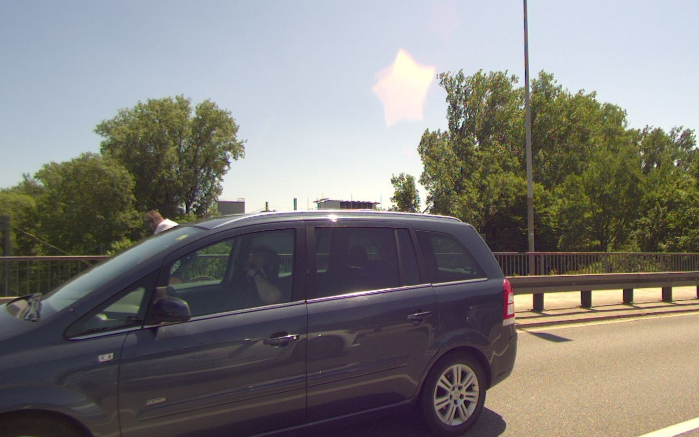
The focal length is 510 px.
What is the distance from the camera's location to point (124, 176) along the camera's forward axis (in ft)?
248

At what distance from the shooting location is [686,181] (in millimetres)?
32678

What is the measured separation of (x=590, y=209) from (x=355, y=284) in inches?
1832

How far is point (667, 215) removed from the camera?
3322cm

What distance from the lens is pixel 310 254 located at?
3.72 meters

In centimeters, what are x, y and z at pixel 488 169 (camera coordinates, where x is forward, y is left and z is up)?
(5184, -1421, 481)

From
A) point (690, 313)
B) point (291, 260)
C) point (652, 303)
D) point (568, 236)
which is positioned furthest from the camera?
point (568, 236)

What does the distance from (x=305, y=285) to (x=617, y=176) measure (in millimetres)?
46160

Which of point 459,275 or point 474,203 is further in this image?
point 474,203

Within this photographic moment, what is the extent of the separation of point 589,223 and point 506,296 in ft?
151

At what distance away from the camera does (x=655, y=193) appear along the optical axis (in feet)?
133

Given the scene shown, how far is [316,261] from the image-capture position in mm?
3757

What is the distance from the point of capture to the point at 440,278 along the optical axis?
3.76 meters

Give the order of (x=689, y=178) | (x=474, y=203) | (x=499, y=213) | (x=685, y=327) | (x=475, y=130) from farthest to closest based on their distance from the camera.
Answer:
(x=475, y=130), (x=499, y=213), (x=474, y=203), (x=689, y=178), (x=685, y=327)

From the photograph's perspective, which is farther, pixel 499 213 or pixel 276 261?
pixel 499 213

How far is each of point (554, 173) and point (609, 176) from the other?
11.9m

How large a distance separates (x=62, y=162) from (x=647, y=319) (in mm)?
87430

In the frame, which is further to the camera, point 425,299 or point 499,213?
point 499,213

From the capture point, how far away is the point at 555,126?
70052 millimetres

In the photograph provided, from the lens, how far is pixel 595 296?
1095cm

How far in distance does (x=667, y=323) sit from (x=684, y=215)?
27591 mm

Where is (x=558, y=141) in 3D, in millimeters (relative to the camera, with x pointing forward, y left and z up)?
(65302, -27238, 9641)

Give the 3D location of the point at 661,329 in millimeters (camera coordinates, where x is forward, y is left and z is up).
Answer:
(7795, -4937, -1681)
